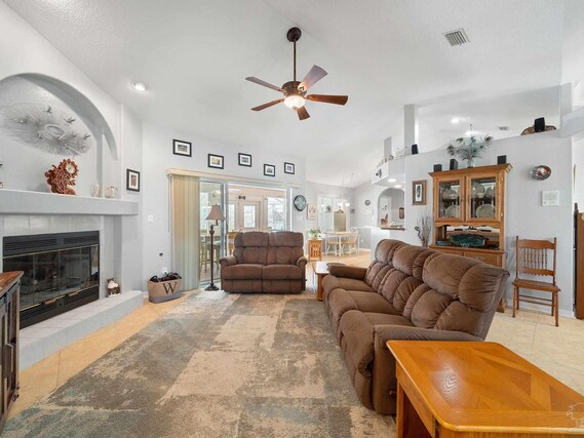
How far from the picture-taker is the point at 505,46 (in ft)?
9.37

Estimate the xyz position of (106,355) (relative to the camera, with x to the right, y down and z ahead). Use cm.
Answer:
(-169, 124, 240)

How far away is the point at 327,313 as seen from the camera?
308 cm

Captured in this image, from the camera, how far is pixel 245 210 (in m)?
6.95

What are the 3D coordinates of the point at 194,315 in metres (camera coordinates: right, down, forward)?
(-1.24, 1.23, 3.34)

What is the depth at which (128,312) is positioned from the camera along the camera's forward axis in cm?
346

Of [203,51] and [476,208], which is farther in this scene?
[476,208]

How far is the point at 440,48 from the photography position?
301 cm

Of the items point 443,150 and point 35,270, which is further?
point 443,150

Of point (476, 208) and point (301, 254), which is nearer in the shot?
point (476, 208)

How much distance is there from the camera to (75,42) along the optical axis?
106 inches

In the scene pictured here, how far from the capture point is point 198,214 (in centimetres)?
475

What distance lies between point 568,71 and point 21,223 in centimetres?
640

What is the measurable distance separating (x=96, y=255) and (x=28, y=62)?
2182mm

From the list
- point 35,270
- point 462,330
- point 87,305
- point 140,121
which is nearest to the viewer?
point 462,330

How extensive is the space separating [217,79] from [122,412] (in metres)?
3.61

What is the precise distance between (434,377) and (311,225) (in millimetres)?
7620

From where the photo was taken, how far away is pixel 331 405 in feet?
5.66

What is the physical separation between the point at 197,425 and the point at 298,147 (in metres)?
5.25

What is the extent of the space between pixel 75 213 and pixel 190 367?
7.04ft

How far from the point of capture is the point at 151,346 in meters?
2.55

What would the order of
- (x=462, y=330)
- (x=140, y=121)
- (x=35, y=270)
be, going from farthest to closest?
(x=140, y=121)
(x=35, y=270)
(x=462, y=330)

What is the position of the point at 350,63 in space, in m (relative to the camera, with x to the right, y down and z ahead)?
(0.80, -2.12, 3.54)
